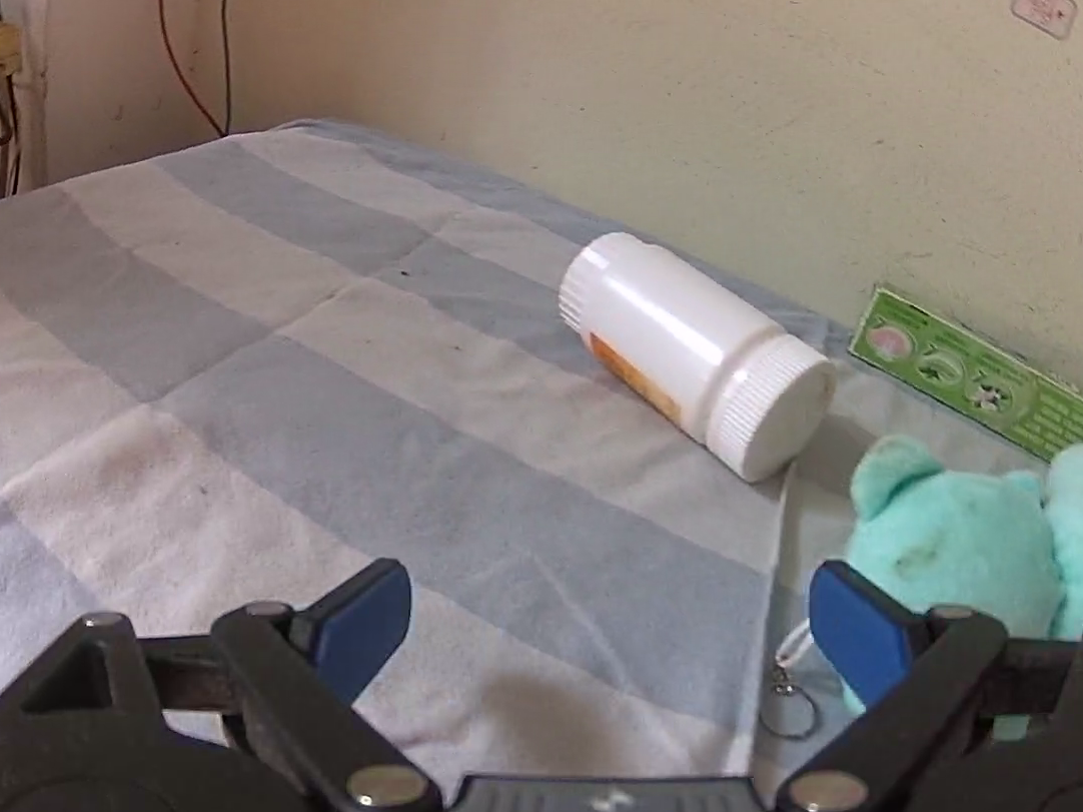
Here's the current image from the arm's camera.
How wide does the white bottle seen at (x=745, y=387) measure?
45 mm.
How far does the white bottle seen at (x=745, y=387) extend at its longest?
104 mm.
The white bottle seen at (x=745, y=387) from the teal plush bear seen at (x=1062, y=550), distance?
105 mm.
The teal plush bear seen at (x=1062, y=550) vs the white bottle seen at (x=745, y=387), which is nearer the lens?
The teal plush bear.
